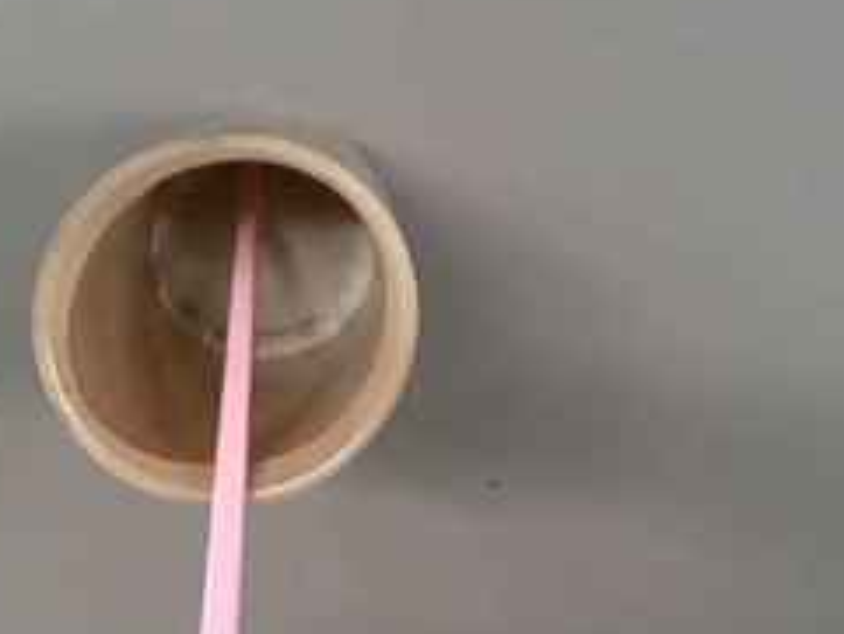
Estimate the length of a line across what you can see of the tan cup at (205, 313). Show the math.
Actual size ≈ 8.2 cm
Edge pixels: (32, 322), (413, 304)
Apparent size = √((413 - 32)² + (322 - 304)²) = 381 px
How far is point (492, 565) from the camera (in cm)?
43.6
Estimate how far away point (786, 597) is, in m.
0.438
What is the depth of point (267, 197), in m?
0.395
